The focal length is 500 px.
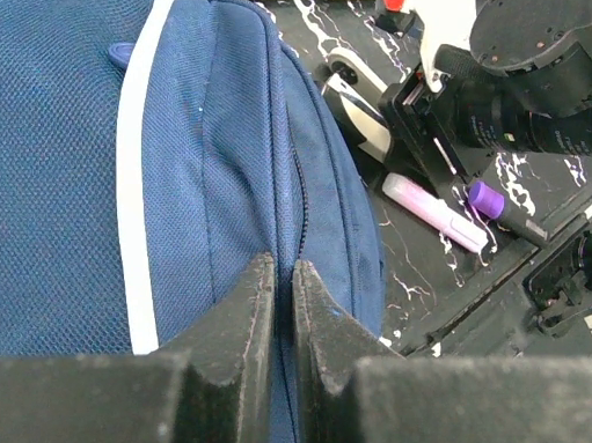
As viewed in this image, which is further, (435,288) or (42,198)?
(435,288)

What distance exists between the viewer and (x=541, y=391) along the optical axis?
33mm

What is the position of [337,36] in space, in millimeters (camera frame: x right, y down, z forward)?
(40, -176, 471)

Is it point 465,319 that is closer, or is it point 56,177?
point 56,177

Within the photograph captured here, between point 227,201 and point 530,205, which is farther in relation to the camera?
point 530,205

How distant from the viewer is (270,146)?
5.98 inches

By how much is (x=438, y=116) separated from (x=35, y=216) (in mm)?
265

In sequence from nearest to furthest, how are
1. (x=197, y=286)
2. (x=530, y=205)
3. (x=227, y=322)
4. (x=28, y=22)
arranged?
1. (x=227, y=322)
2. (x=197, y=286)
3. (x=28, y=22)
4. (x=530, y=205)

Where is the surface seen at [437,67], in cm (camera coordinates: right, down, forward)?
(9.6, -10.5, 33.7)

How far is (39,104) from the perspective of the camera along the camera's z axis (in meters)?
0.166

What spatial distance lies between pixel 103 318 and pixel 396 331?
0.335 metres

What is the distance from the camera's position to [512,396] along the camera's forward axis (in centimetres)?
3.2

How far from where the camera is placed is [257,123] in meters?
0.155

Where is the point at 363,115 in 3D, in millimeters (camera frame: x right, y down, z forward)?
(57, -90, 422)

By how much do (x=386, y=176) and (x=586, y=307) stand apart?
10.65 inches

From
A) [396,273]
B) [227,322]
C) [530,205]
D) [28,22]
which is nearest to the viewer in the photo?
[227,322]

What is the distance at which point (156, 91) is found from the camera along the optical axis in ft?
0.527

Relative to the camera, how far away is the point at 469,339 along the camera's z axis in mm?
480

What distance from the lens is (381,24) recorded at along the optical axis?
326 mm

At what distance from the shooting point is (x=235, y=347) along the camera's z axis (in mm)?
81

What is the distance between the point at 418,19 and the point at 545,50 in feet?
0.411

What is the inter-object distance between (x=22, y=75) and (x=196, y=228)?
0.269 ft
